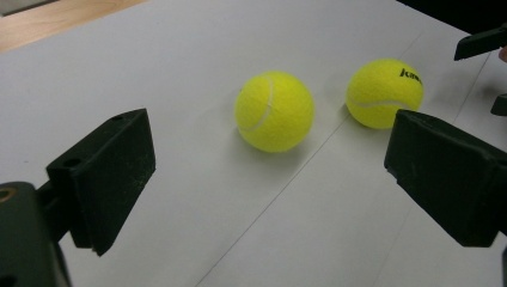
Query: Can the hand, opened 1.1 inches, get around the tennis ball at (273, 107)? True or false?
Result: false
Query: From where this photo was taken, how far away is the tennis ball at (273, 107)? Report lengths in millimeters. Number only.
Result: 188
